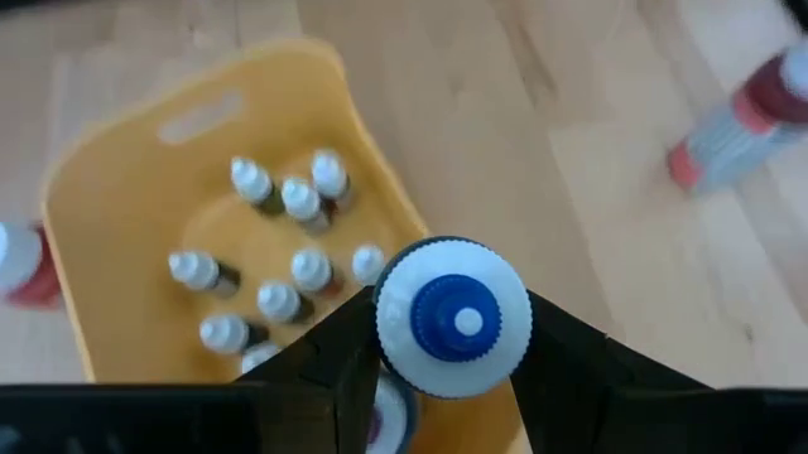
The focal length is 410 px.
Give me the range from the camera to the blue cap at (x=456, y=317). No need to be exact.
7 cm

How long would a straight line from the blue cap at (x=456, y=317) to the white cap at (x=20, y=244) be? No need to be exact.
18 cm

